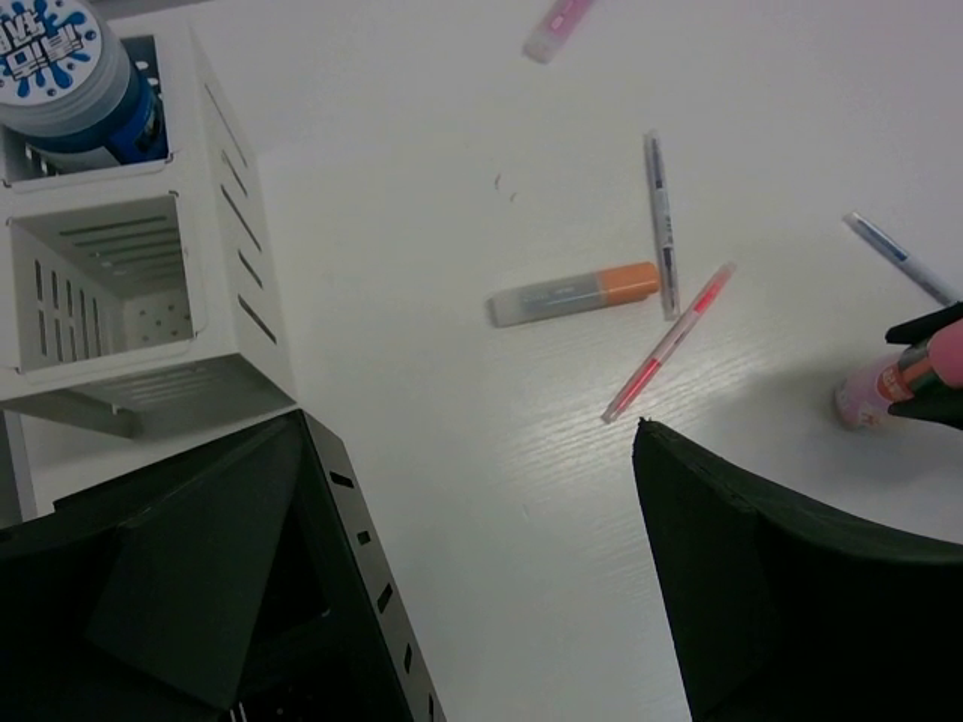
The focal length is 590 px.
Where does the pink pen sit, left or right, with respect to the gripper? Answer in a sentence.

It's right for the pink pen.

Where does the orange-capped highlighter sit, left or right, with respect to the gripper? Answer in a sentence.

It's right for the orange-capped highlighter.

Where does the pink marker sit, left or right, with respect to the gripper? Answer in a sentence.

It's right for the pink marker.

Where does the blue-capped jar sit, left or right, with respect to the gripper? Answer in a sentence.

It's left for the blue-capped jar.

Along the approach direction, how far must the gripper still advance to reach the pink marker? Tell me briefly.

The pink marker: 0.431m.

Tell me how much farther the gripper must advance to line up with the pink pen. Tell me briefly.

About 0.193m, forward only.

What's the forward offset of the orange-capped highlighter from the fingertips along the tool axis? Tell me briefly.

0.216m.

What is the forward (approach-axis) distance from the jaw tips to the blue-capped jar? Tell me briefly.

0.179m from the fingertips.

